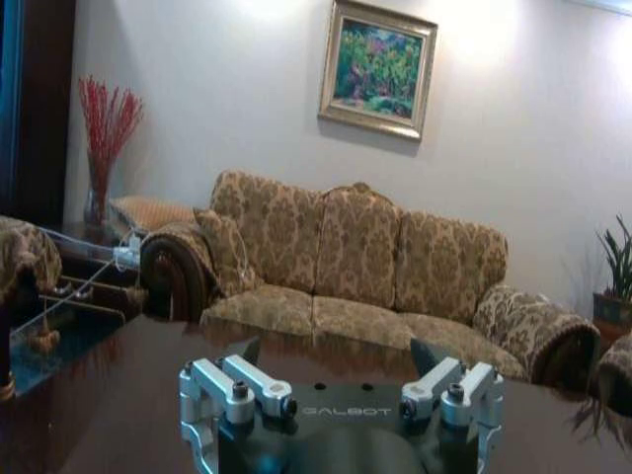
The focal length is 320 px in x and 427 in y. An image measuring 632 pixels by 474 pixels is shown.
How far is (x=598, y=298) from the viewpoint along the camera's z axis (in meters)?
2.283

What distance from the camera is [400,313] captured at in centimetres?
201.7

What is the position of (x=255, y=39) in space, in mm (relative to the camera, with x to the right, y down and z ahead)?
(-452, -1077, 2298)

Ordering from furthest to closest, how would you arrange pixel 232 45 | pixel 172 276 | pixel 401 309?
pixel 232 45, pixel 401 309, pixel 172 276

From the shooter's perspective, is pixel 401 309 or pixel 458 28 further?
pixel 458 28

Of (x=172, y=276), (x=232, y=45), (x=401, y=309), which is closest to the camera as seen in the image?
(x=172, y=276)

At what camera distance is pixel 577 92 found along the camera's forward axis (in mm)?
2373

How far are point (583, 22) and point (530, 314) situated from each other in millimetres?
1849

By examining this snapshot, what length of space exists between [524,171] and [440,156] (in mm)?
658

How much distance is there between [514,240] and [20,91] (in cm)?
338.9

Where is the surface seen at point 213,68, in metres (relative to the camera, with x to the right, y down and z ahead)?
(-0.751, -0.918, 2.301)

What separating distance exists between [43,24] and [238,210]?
148.6cm

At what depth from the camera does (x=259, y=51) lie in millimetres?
2303

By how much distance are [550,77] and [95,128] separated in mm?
3251

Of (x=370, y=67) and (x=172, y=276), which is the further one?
(x=370, y=67)

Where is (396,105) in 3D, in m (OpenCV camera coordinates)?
(0.577, -0.737, 2.349)

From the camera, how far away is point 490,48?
2344 millimetres

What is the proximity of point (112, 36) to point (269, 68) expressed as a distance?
1133 millimetres

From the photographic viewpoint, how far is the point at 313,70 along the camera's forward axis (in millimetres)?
2319

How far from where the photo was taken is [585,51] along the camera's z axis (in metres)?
2.357

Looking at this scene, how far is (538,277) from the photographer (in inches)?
96.83

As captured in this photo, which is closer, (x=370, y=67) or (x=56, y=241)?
(x=56, y=241)

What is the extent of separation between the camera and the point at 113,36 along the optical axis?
7.472ft
